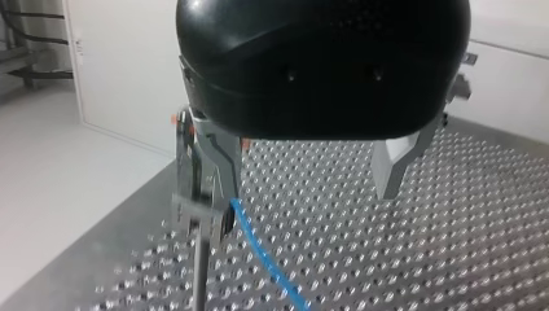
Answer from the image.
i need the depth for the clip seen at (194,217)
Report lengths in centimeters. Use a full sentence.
Along the camera's viewing axis, the clip seen at (194,217) is 20 centimeters out.
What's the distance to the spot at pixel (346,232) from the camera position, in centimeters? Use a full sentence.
Along the camera's viewing axis, the spot at pixel (346,232) is 38 centimeters out.
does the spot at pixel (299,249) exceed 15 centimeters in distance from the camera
yes
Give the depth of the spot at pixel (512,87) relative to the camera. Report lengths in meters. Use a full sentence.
The depth of the spot at pixel (512,87) is 1.00 meters.
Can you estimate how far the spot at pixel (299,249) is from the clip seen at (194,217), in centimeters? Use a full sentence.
In the real scene, the clip seen at (194,217) and the spot at pixel (299,249) are separated by 17 centimeters, point to point.
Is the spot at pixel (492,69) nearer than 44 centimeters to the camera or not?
no
